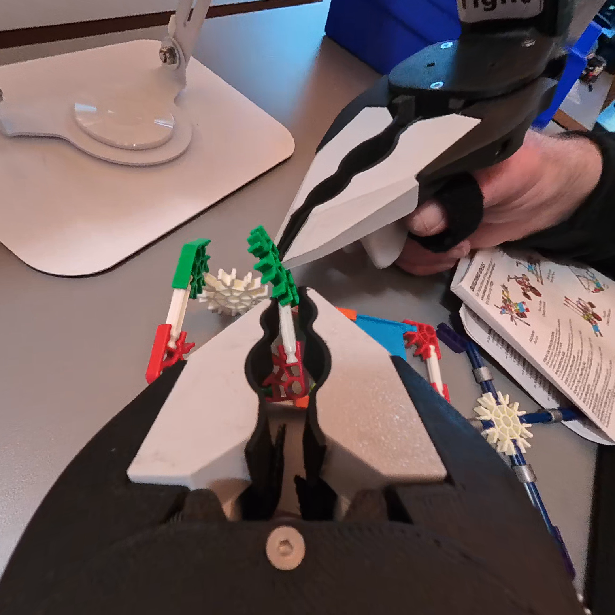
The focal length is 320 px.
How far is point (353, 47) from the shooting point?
16.52 inches

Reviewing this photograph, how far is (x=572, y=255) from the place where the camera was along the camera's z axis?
29.6cm

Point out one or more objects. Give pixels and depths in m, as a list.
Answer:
- white snowflake hub [502,422]: 0.202 m
- white snowflake connector [233,291]: 0.158 m
- green connector [270,268]: 0.131 m
- open booklet [549,338]: 0.227 m
- white rod [286,327]: 0.134 m
- red connector [286,375]: 0.139 m

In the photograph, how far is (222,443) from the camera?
6.6cm

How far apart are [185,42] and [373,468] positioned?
311mm

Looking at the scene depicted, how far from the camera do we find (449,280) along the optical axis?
265 millimetres

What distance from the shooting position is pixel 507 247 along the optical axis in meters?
0.28

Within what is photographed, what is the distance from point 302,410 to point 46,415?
117mm

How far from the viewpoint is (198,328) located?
17.1 cm

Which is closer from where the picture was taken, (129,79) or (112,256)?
(112,256)

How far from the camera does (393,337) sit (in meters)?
0.20

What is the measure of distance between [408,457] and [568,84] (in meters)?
0.43

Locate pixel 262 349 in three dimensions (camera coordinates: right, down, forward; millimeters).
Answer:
(-15, 14, 100)

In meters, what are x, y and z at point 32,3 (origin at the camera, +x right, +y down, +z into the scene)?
(-0.228, -0.248, 0.265)

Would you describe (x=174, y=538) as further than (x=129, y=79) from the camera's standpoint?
No

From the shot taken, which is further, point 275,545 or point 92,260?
point 92,260

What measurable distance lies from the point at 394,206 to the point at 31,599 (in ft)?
0.49

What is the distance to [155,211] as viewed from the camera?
7.78 inches
